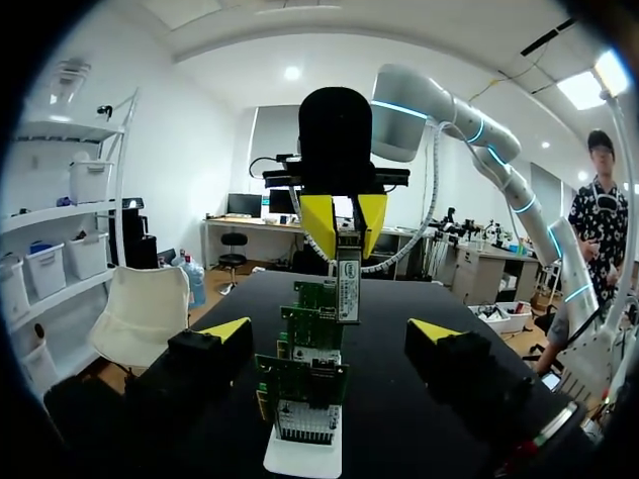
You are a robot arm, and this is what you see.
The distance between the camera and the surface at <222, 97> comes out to 8 ft.
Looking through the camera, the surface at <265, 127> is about 10 ft away.
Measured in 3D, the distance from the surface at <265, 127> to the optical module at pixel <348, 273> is 12 ft.
